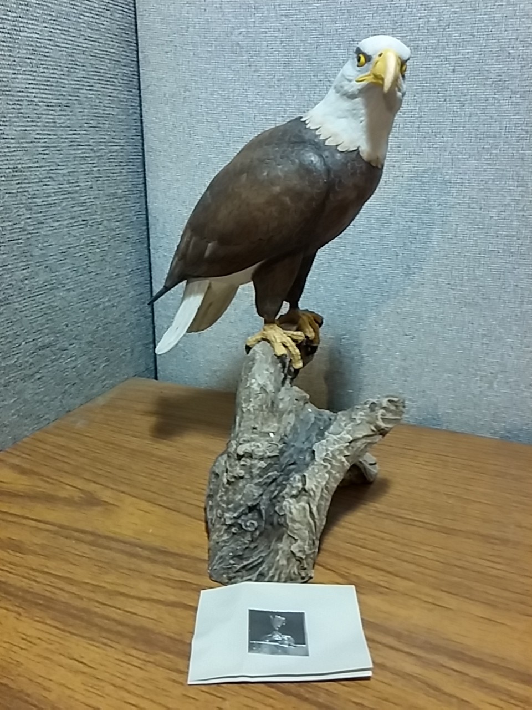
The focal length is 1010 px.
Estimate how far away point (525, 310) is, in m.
0.853
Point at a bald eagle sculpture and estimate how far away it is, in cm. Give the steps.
Position in the image: (289, 202)
Edge pixels: (162, 353), (400, 43)
Apparent size = sqrt((400 - 162)^2 + (353 - 43)^2) = 391 px
True size: about 28.2 cm
Depth = focal length * true size / apparent size = 1010 * 28.2 / 391 = 72.8 cm
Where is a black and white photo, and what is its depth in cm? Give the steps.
Position in the image: (277, 633)
Edge pixels: (248, 628), (306, 638)
Apparent size = sqrt((306 - 248)^2 + (638 - 628)^2) = 59 px
True size: about 3.6 cm
Depth = focal length * true size / apparent size = 1010 * 3.6 / 59 = 61.6 cm
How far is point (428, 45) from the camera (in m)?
0.830
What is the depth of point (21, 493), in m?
0.785
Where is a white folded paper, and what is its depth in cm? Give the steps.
Position in the image: (279, 634)
Edge pixels: (194, 636), (362, 632)
Apparent size = sqrt((362 - 194)^2 + (636 - 632)^2) = 168 px
True size: about 10.4 cm
Depth = focal length * true size / apparent size = 1010 * 10.4 / 168 = 62.5 cm
